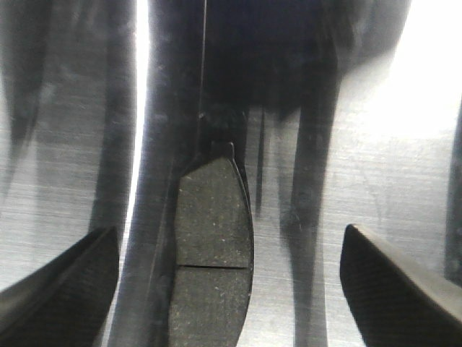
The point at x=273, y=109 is 0.0 centimetres above the tabletop.
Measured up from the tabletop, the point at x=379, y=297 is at 7.8 centimetres.
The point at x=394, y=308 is 8.5 centimetres above the tabletop.
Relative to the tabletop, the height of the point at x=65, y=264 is 8.5 centimetres.
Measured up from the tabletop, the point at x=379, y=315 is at 7.9 centimetres.
